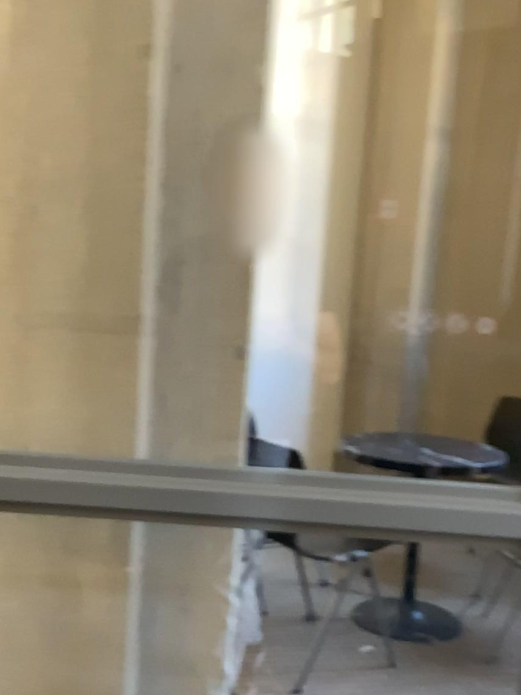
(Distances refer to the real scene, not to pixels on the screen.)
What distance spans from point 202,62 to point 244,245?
13.2 inches

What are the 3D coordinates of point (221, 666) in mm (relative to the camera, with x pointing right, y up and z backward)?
(-77, -629, -1907)

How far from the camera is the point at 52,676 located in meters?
1.74

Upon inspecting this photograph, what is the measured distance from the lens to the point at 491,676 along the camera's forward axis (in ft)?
11.3

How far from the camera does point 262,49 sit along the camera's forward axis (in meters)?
1.81

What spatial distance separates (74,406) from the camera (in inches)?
66.4

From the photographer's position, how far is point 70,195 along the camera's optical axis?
1.65m

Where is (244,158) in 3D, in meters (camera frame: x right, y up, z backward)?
(-0.03, 0.34, -1.81)

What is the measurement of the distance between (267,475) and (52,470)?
0.28m

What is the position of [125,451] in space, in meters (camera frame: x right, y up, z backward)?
(-0.23, -0.18, -1.69)

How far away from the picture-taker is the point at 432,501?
1.27m

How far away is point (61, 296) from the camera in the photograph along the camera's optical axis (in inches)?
65.7

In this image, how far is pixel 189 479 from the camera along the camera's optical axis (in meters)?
1.28

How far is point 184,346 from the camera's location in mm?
1874
